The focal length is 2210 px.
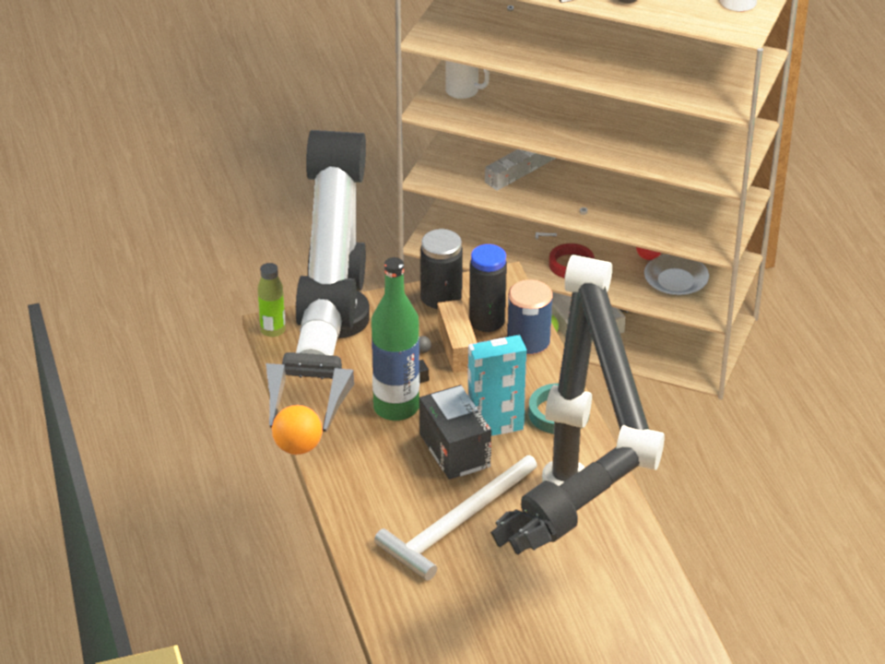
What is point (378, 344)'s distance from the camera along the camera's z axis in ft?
11.575

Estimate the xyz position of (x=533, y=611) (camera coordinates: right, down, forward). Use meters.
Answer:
(0.136, 0.418, 3.306)

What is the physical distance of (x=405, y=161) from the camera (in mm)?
5619

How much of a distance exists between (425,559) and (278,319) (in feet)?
1.977

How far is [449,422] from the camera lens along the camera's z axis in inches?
137.81

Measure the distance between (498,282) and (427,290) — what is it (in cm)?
15.3

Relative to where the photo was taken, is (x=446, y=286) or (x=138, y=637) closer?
(x=446, y=286)

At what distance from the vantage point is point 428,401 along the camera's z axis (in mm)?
3538

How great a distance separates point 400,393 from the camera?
3.583 m

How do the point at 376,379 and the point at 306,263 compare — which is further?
the point at 306,263

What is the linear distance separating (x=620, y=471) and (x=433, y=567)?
35.9 centimetres

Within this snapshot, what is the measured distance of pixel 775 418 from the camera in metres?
4.897

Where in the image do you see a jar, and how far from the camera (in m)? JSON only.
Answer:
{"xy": [488, 288], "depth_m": 3.720}

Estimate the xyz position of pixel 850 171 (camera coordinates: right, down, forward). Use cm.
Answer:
(103.0, -40.6, 559.3)

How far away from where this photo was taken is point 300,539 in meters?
4.612

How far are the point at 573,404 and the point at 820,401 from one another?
1705mm

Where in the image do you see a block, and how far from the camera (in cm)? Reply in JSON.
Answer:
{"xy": [455, 334], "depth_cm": 370.4}

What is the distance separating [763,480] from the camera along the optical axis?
4.748 meters

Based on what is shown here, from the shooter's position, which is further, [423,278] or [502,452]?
[423,278]
